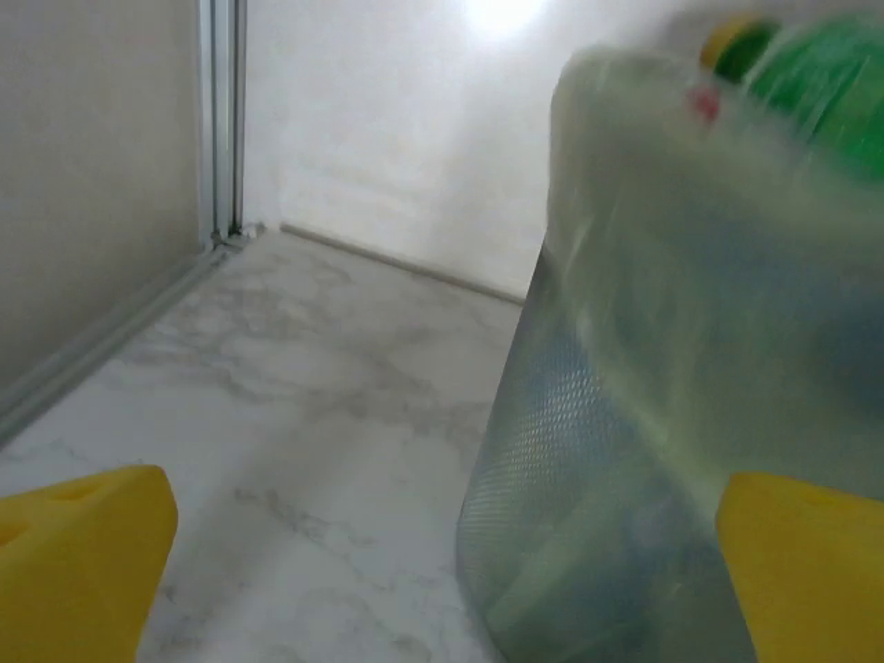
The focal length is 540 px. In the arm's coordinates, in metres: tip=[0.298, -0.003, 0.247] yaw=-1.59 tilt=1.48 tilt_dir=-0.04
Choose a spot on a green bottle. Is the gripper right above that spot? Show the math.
Green bottle: at (818, 72)
Spot straight below the gripper: below the picture
Gap right in the picture ≈ 0.113 m
Gap up in the picture ≈ 0.144 m
Picture right, in the arm's axes = (cos(yaw), sin(yaw)) = (cos(-1.59), sin(-1.59)) = (-0.019, -1.000)
Picture up, in the arm's axes = (-sin(yaw), cos(yaw)) = (1.000, -0.019)
Move = gap right × picture right + gap up × picture up = 0.113 × (-0.019, -1.000) + 0.144 × (1.000, -0.019) = (0.142, -0.116) m
New position = tip + move = (0.298, -0.003) + (0.142, -0.116) = (0.440, -0.119) m
Distance to move = √(0.142² + (-0.116)²) = 0.183 m
Lined up (within 0.02 m)? 0.183 ≥ 0.02, so no
